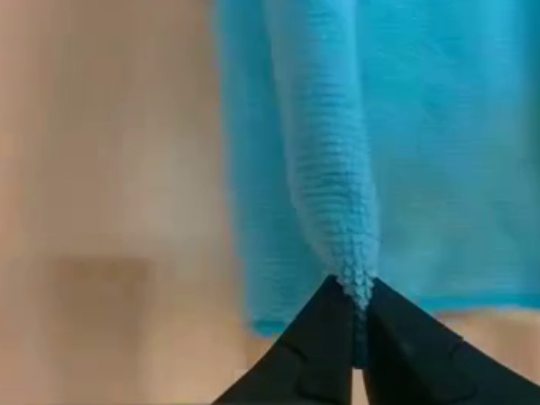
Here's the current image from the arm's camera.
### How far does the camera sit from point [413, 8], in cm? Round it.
It's 16 cm away.

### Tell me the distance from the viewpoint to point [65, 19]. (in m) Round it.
The depth is 0.16 m.

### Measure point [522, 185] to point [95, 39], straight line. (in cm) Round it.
That's roughly 14 cm.

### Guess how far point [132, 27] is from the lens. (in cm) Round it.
Approximately 16 cm.

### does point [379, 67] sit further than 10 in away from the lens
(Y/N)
N

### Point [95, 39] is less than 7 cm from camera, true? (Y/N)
N

